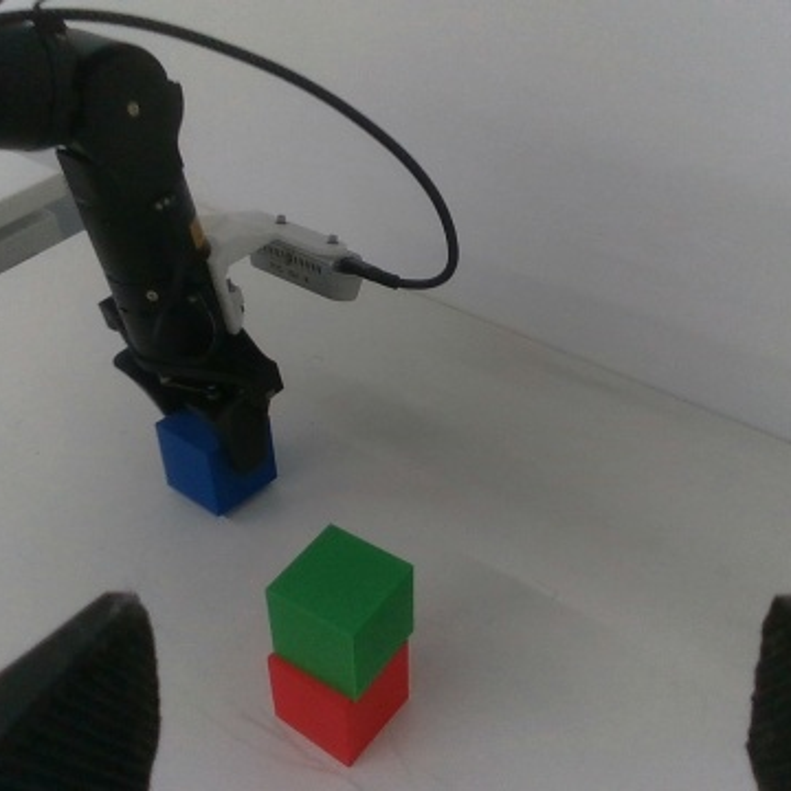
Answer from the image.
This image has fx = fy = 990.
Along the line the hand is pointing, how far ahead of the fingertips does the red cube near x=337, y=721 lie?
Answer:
0.297 meters
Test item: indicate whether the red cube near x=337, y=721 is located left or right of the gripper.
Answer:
left
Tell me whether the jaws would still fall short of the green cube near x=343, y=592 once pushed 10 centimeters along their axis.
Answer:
yes
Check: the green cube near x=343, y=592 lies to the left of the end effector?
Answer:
yes
